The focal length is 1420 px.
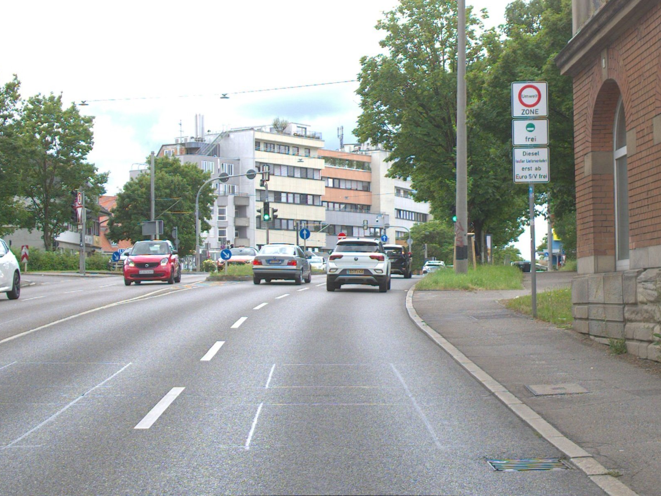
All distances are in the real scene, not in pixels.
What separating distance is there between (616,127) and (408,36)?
35.9 metres

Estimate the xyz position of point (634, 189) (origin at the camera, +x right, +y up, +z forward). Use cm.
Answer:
(405, 77, 1881)

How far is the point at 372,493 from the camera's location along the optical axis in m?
8.42

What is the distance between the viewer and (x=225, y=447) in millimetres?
10274

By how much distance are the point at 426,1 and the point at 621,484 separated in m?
47.6

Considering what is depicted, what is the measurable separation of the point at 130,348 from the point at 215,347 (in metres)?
1.11

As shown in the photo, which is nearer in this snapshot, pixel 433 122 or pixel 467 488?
pixel 467 488

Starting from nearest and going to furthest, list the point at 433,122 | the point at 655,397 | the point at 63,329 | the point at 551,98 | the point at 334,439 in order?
the point at 334,439, the point at 655,397, the point at 63,329, the point at 551,98, the point at 433,122

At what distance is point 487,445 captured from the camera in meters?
10.3

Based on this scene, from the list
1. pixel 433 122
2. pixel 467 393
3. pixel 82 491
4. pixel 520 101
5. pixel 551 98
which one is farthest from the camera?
pixel 433 122

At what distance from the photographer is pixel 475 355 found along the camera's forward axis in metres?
17.5

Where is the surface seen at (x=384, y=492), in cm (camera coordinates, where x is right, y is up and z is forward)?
(33, -146, 850)

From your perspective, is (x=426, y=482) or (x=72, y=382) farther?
(x=72, y=382)

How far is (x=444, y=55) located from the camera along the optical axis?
55213 mm

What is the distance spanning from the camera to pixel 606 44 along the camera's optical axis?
17811 mm

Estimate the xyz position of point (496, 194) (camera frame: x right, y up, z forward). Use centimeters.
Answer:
(645, 206, 5482)

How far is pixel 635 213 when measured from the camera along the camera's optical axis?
18771mm

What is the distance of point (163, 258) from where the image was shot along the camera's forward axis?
49.1 meters

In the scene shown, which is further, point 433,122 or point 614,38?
point 433,122

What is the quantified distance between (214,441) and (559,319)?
523 inches

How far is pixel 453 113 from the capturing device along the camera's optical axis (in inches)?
2165

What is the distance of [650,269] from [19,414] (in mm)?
7726

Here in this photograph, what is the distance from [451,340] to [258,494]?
11874 millimetres
